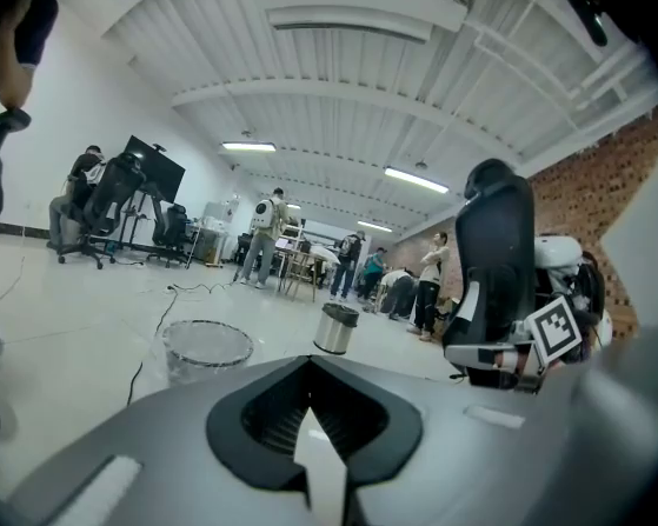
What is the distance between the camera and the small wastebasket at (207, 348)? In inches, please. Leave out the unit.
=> 16.6
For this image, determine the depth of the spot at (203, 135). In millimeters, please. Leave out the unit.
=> 2985
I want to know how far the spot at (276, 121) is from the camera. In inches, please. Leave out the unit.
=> 106.1
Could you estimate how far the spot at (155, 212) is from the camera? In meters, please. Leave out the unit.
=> 1.831
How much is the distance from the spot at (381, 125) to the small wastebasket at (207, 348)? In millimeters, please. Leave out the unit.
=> 3292
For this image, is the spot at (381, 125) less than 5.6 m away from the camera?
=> Yes.
